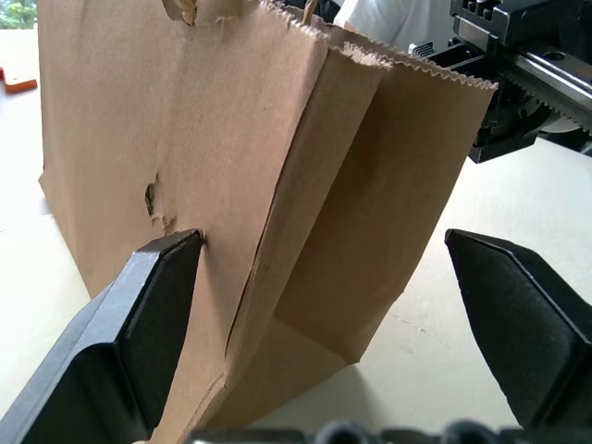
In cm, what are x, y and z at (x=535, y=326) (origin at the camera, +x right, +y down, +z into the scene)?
(4.5, 1.9, 6.8)

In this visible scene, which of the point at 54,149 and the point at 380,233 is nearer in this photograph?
the point at 380,233

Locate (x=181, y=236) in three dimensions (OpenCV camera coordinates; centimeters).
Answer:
(-2.8, 0.3, 8.9)

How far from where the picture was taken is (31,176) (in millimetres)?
270

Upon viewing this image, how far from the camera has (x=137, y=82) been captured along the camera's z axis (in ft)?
0.408

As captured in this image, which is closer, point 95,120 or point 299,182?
point 299,182

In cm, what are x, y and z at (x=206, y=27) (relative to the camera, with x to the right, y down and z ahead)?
(-2.5, -5.4, 9.9)

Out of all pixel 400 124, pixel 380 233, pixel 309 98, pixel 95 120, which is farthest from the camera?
pixel 95 120

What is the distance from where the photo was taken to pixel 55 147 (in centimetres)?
21.5

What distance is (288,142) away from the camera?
7.1cm

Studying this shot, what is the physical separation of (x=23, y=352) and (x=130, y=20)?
149 mm

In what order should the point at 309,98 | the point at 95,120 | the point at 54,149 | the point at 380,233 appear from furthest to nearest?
1. the point at 54,149
2. the point at 95,120
3. the point at 380,233
4. the point at 309,98

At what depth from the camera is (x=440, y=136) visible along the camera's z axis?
97 millimetres

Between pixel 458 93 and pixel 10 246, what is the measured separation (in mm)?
246

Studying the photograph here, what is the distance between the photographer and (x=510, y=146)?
15.0cm

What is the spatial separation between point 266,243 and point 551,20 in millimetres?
112

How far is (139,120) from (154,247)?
65 millimetres

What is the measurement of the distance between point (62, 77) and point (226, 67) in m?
0.134

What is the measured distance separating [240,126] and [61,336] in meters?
0.055

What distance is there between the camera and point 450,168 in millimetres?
108

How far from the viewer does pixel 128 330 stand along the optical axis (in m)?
0.061

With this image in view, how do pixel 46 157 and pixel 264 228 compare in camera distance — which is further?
pixel 46 157

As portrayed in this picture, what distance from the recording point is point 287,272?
0.088 metres
